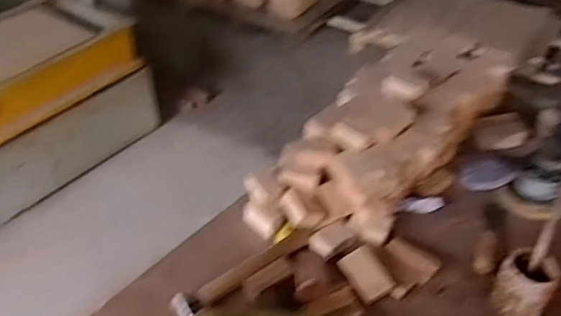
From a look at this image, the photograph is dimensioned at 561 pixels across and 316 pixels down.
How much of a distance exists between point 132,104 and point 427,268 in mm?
1558

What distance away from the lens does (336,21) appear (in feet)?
8.92

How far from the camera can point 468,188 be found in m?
1.02

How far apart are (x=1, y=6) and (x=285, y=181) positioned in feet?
5.41

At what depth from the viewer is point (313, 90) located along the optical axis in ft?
9.51

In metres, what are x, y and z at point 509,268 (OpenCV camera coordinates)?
(0.316, 0.156, 0.800)

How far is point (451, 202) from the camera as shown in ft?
3.30

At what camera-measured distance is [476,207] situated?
0.99 m

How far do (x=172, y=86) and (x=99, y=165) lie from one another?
25.41 inches

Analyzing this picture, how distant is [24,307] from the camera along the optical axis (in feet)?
5.42

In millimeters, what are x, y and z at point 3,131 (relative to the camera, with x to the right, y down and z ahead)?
(-995, -97, 1822)

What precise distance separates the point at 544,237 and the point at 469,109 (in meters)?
0.36

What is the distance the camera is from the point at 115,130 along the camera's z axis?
2142 mm

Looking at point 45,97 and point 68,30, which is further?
point 68,30

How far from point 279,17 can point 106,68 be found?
1097 mm

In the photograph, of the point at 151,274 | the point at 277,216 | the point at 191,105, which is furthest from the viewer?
the point at 191,105

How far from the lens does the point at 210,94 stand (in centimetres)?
247.4

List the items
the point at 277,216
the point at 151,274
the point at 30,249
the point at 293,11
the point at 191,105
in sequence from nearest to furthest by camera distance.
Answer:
the point at 151,274 → the point at 277,216 → the point at 30,249 → the point at 191,105 → the point at 293,11

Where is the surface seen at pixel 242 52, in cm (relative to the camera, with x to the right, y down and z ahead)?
(-19.8, -52.9, 273.0)

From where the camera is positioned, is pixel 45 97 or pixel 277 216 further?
pixel 45 97

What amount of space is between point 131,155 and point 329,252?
4.715 feet

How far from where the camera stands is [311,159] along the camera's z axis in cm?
96.8

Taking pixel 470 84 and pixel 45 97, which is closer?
pixel 470 84
